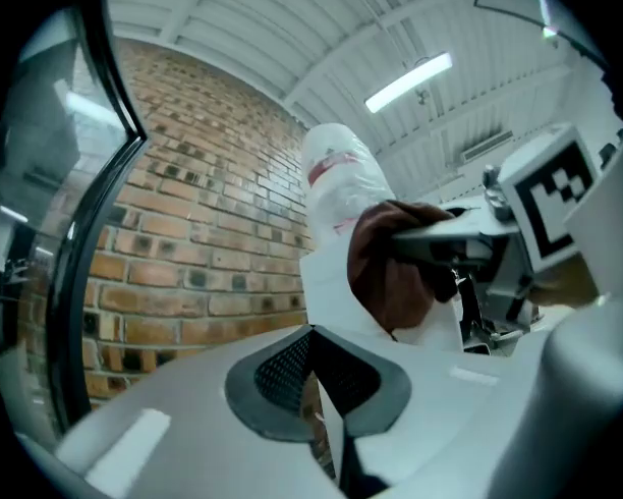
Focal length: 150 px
The surface at (403, 195) appears at a camera distance of one hundred twenty-five inches.
As the crow flies, the surface at (407, 209) to the surface at (340, 244) is seven inches.
When the surface at (407, 209) and the surface at (313, 134) are compared by camera distance, the farther is the surface at (313, 134).
